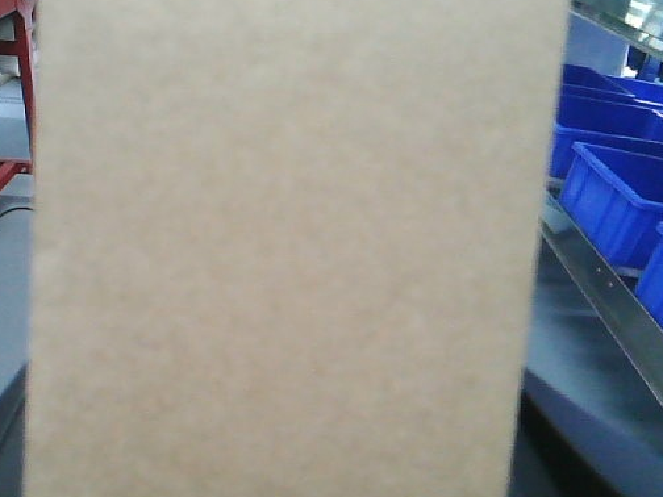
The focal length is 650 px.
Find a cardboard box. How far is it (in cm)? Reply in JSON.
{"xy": [294, 218], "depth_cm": 6.8}
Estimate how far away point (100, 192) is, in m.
0.069
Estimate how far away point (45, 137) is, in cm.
6.7
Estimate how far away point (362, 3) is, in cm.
6.6
